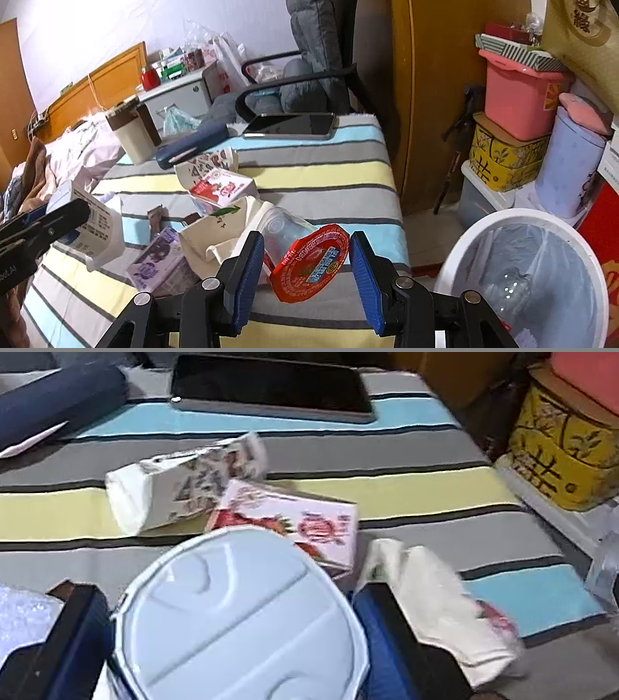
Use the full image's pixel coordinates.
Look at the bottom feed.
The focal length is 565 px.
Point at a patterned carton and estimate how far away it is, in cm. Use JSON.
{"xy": [186, 480], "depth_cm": 28.5}
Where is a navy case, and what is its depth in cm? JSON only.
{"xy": [34, 416], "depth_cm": 36.1}
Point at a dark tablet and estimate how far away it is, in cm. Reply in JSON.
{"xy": [274, 388], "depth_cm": 44.6}
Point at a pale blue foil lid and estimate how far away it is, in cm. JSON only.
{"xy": [236, 664], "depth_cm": 9.8}
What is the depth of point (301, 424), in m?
0.420
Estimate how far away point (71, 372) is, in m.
0.402
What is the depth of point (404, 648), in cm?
9.2
